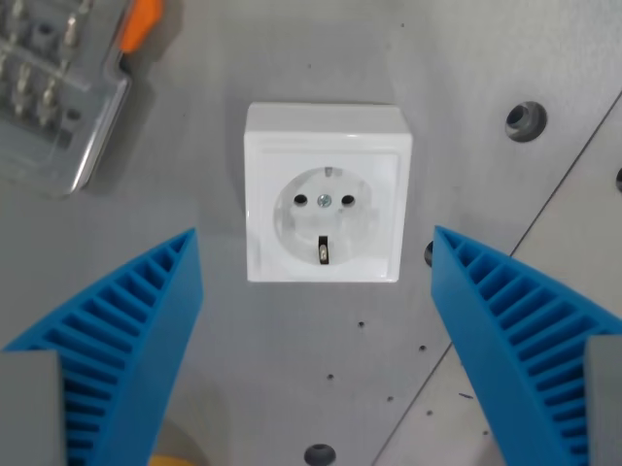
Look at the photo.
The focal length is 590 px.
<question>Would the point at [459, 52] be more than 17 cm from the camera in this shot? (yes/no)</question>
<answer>yes</answer>
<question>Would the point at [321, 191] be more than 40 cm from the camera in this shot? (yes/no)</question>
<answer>no</answer>
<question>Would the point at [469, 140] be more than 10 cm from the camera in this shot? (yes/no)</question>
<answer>yes</answer>
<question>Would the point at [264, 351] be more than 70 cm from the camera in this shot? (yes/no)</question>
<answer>no</answer>
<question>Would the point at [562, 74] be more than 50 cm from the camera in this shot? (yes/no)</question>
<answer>no</answer>
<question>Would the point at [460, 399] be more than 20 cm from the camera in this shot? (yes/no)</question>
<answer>yes</answer>
